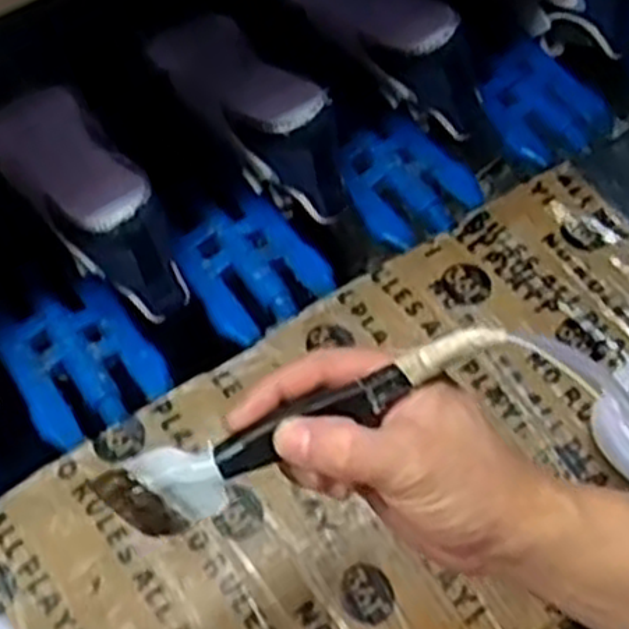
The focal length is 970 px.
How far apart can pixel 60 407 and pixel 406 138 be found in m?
0.351

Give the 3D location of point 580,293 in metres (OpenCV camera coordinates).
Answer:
(0.181, -0.015, 0.665)

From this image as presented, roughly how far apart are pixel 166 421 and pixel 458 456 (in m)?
0.265

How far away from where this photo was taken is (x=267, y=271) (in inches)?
27.80

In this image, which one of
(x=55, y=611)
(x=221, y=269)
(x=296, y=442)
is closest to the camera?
(x=296, y=442)

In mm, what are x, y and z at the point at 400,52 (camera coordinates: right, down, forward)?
(65, -195, 713)

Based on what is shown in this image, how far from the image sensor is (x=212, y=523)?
0.581 m

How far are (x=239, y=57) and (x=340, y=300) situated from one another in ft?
0.725

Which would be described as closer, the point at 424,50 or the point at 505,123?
the point at 424,50

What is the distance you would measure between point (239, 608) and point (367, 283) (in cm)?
23.3

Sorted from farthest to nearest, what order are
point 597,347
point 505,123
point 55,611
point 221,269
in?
point 505,123, point 221,269, point 597,347, point 55,611

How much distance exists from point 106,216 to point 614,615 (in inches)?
14.82

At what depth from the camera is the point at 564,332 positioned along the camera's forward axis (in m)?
0.652

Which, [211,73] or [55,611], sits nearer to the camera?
[55,611]

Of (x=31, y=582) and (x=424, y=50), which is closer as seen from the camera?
(x=31, y=582)

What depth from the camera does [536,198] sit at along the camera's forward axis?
28.03 inches

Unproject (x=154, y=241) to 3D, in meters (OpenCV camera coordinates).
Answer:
(-0.105, -0.047, 0.627)

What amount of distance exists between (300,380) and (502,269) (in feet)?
0.997

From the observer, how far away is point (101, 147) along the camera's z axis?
0.683m

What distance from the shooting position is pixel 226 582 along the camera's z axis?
56.6cm

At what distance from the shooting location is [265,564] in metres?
0.570

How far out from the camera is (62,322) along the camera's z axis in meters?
0.690

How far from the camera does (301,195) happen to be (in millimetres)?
706
